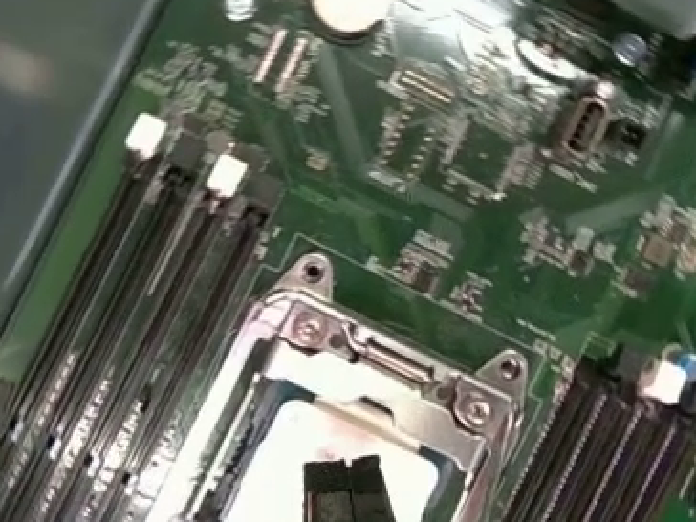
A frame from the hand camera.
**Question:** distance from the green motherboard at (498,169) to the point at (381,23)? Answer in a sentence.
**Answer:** It comes to 1.9 inches.

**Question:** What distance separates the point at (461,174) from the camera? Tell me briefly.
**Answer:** Somewhere near 7.7 inches.

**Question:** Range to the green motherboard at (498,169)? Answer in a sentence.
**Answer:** The green motherboard at (498,169) sits about 7.7 inches away.

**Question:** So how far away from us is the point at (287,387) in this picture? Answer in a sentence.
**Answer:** Its depth is about 7.4 inches.

